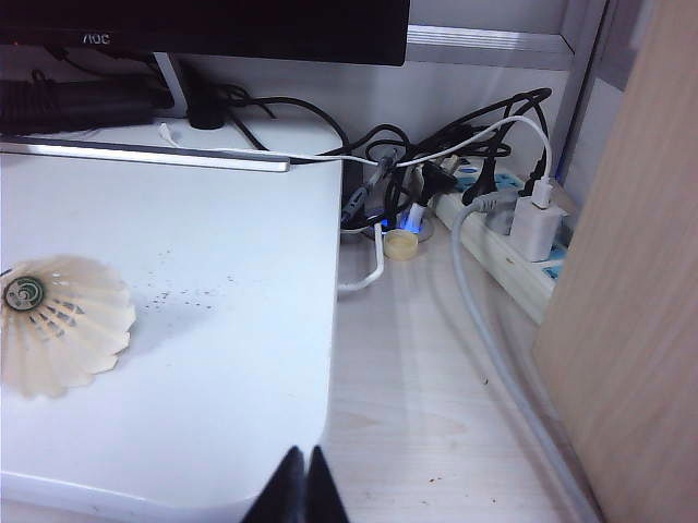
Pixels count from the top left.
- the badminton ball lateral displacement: left: 129 mm
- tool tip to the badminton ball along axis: 122 mm
